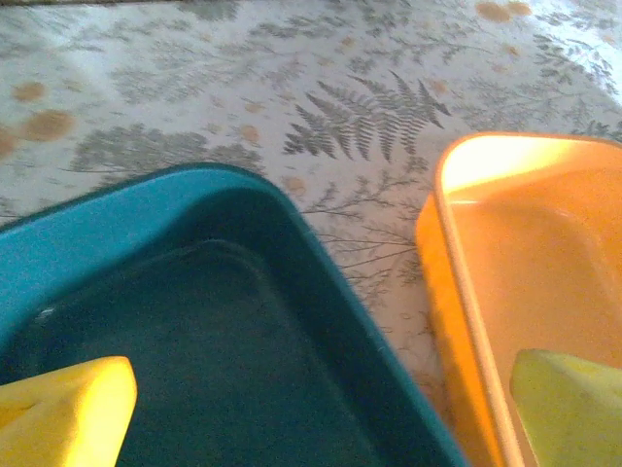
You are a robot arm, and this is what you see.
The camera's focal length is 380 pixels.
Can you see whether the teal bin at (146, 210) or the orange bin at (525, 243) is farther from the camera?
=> The orange bin is further.
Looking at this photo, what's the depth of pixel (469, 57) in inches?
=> 14.9 inches or so.
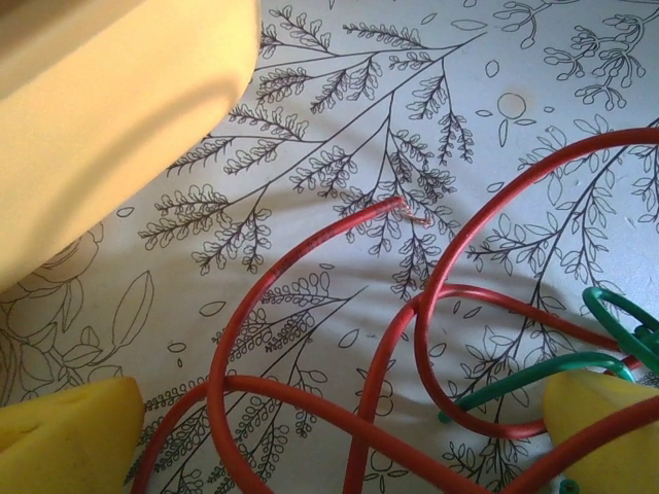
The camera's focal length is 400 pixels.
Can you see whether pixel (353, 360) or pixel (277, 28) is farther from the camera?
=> Pixel (277, 28) is further.
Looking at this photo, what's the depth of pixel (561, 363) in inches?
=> 3.9 inches or so.
